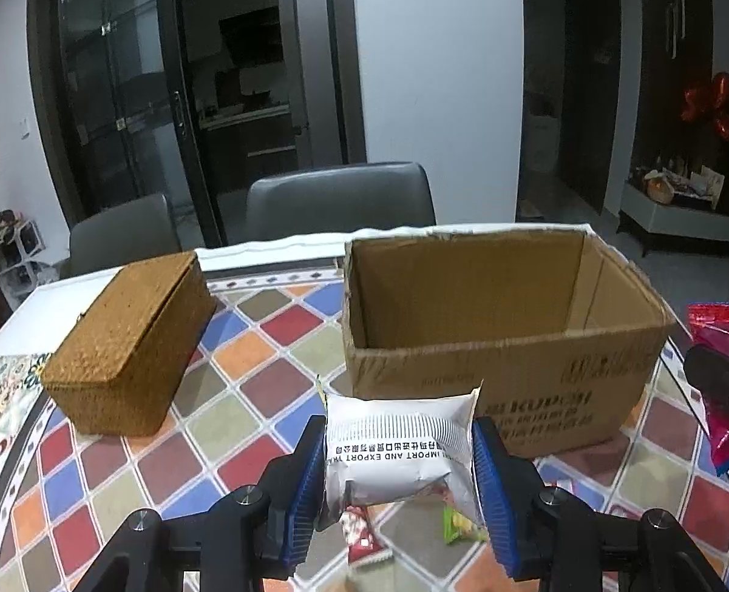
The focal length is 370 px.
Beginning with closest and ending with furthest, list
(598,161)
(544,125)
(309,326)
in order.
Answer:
1. (309,326)
2. (598,161)
3. (544,125)

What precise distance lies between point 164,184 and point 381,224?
4.532 feet

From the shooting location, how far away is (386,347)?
38.6cm

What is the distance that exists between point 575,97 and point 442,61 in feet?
7.686

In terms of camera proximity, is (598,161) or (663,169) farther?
(598,161)

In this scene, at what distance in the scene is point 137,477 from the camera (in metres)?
0.306

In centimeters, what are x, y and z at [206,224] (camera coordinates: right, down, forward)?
(-73.5, -34.2, 160.5)

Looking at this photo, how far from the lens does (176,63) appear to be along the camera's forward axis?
3.862ft

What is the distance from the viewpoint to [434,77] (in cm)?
115.2

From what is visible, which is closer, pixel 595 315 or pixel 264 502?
pixel 264 502

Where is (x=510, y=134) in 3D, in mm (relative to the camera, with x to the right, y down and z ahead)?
(535, -626, 1253)

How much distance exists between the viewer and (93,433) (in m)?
0.354

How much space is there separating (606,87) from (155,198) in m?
2.923

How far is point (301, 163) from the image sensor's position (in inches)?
63.01

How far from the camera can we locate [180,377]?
420 millimetres

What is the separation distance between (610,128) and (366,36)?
208.5cm

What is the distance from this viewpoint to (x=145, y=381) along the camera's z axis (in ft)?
1.137

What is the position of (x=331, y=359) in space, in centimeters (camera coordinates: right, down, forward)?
(-3.8, 7.2, 42.0)

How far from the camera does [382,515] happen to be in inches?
10.35

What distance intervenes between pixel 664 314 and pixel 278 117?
3.376 meters

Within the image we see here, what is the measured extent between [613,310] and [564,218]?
248.4cm

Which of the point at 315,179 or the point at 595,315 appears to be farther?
the point at 315,179

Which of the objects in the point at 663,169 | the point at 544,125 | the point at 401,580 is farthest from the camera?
the point at 544,125
